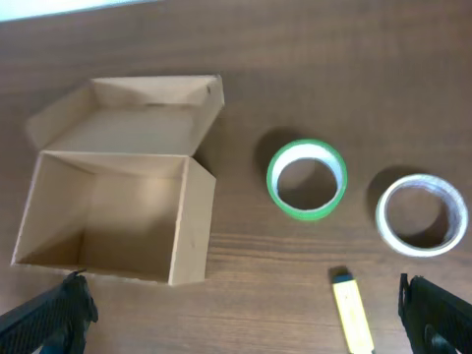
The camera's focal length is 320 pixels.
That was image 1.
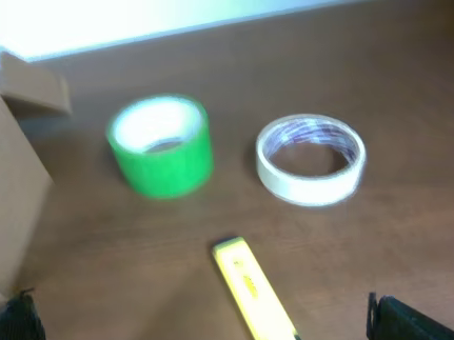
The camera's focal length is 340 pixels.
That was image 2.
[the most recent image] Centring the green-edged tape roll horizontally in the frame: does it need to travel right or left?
right
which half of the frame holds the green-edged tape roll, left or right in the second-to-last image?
right
